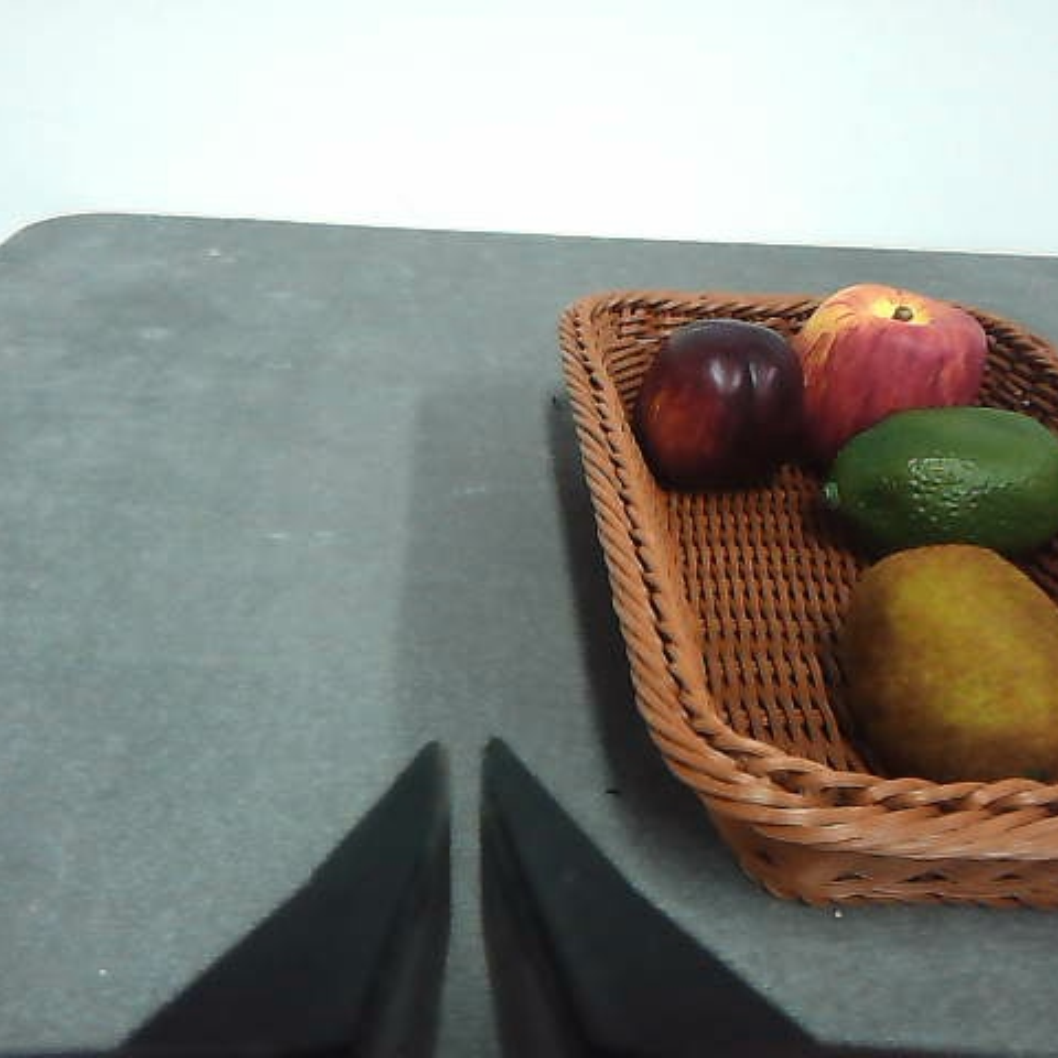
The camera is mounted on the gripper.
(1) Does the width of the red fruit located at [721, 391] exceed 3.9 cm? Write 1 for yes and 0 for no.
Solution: 1
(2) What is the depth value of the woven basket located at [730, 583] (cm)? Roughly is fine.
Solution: 34 cm
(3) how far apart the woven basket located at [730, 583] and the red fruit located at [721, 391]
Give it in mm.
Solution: 72 mm
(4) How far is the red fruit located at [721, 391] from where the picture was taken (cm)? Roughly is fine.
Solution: 36 cm
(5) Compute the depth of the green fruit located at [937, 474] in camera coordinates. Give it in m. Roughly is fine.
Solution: 0.33 m
